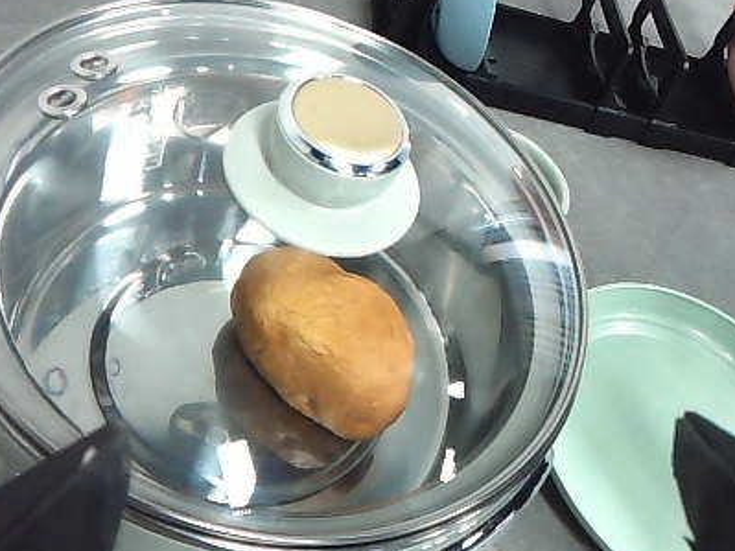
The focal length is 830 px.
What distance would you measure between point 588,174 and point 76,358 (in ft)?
1.337

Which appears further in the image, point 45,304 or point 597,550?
point 597,550

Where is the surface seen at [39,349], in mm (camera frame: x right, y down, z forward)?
(-129, 29, 340)

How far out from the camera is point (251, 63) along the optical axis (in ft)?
1.214

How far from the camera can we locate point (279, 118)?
0.889 feet

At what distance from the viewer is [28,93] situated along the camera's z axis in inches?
12.30

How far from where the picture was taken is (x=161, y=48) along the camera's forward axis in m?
0.347

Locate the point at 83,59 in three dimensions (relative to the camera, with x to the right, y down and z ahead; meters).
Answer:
(-0.109, -0.083, 0.327)

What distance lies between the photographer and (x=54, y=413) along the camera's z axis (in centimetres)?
25.6

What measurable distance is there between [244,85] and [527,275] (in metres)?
0.152

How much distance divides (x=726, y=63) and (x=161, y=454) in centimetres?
58.8

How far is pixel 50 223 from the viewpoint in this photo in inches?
13.20

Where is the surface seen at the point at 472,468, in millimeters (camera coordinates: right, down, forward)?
(36, 67, 291)

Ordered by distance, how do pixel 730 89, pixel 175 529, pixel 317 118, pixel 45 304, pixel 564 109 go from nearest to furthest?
1. pixel 175 529
2. pixel 317 118
3. pixel 45 304
4. pixel 564 109
5. pixel 730 89

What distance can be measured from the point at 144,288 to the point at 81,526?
296 mm

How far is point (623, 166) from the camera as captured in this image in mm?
647

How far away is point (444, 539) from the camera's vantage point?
0.273 metres

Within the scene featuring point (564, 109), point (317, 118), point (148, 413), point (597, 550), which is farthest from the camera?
point (564, 109)

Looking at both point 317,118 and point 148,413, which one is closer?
point 317,118

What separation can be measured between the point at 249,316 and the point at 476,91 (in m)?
0.337

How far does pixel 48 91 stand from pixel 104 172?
46 millimetres

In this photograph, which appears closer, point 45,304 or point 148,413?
point 45,304

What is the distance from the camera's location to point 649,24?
2.427 ft
